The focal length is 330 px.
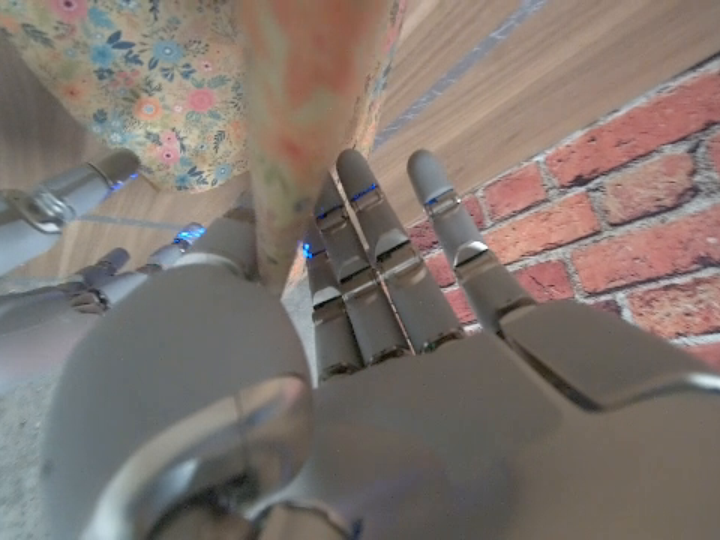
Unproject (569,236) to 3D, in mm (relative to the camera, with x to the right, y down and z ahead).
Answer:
(293, -43, 487)

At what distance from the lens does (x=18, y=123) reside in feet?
0.845

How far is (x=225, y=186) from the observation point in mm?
398

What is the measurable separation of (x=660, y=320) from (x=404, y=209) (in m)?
0.367

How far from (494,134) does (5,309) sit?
0.476 meters

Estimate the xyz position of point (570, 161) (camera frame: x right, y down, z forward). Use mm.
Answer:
(295, -141, 490)

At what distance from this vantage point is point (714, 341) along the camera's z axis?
1.279ft

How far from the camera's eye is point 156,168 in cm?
30.1

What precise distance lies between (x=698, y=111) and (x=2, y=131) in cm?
69.4

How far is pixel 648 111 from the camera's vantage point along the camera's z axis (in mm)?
434

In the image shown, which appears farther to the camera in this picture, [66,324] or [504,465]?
[66,324]

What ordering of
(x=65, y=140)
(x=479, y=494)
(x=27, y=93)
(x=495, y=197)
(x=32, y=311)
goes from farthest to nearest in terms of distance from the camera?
(x=495, y=197) > (x=65, y=140) > (x=27, y=93) > (x=32, y=311) > (x=479, y=494)

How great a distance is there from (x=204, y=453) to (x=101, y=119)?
294mm

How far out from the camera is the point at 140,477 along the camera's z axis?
42 mm

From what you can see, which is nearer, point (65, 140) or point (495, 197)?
point (65, 140)

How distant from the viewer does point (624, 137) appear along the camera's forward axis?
44.9 centimetres

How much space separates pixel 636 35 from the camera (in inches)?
13.45
